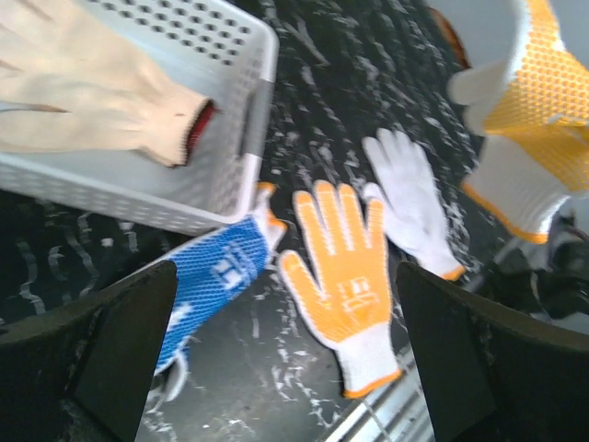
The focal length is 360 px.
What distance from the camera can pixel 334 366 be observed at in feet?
1.241

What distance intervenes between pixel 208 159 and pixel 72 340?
29.9 centimetres

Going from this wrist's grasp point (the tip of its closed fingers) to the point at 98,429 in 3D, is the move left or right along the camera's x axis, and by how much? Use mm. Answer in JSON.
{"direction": "left", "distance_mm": 47}

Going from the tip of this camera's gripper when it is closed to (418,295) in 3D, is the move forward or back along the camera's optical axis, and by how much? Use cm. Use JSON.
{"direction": "back", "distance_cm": 2.3}

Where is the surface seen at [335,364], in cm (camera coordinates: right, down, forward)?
(5.1, 14.8, 38.0)

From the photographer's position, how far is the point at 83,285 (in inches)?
11.25

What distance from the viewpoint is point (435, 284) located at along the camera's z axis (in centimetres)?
11.4

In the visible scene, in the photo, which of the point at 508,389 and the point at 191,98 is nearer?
the point at 508,389

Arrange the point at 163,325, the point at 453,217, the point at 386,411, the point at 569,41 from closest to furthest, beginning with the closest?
the point at 163,325
the point at 386,411
the point at 453,217
the point at 569,41

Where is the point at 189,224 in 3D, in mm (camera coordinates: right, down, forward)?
(-80, 0, 294)

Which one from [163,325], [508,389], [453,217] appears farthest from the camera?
[453,217]

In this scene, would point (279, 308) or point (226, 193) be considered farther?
point (279, 308)

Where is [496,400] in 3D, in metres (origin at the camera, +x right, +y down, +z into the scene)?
(0.046, 0.039, 0.079)

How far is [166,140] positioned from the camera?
0.324 metres

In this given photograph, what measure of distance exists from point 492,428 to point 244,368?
27.9 cm

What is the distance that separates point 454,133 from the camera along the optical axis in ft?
1.994

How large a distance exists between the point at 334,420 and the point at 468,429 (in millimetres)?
308

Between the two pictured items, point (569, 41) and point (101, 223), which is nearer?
point (101, 223)

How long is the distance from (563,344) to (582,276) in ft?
1.552

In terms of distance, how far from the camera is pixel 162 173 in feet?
1.101

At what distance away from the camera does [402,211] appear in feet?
1.585

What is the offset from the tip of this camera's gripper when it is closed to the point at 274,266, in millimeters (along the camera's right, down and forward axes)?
(-12, 25, 225)

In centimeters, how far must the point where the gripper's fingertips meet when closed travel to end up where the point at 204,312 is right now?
16.6

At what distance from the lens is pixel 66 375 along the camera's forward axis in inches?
3.06

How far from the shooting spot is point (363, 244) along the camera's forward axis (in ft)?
1.425

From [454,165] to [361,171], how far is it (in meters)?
0.206

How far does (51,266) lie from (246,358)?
0.182 meters
